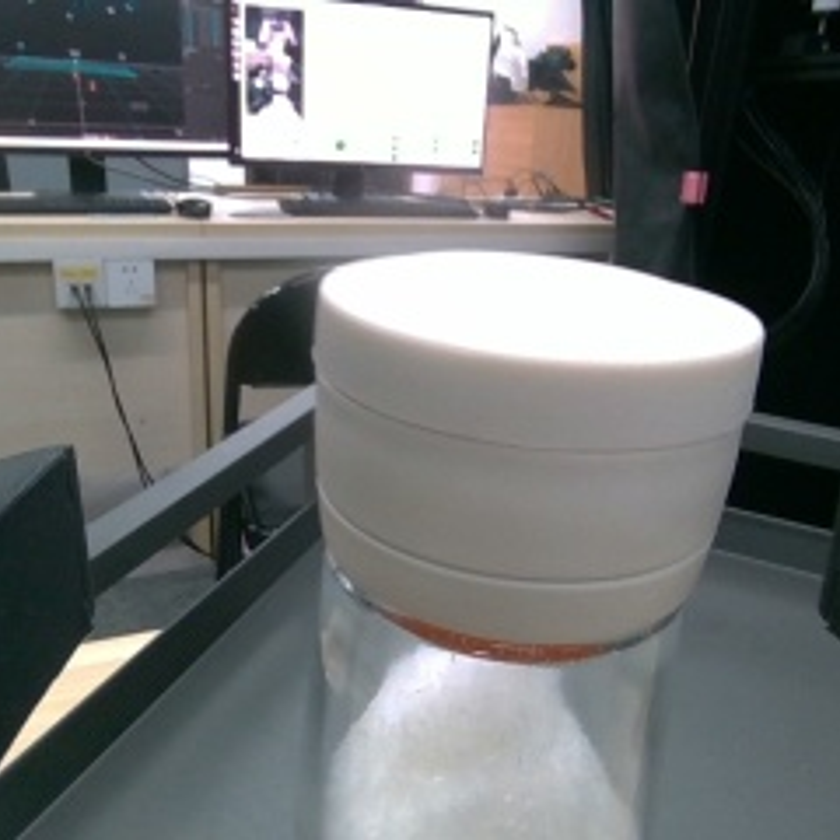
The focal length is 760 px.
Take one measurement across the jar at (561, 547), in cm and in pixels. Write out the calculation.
Physical size ≈ 5.1 cm
Endpoints: (327, 544), (705, 550)
Size in pixels = √((705 − 327)² + (550 − 544)²) = 378 px
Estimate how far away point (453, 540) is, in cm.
9.3
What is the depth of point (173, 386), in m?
1.465
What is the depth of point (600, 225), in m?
1.703
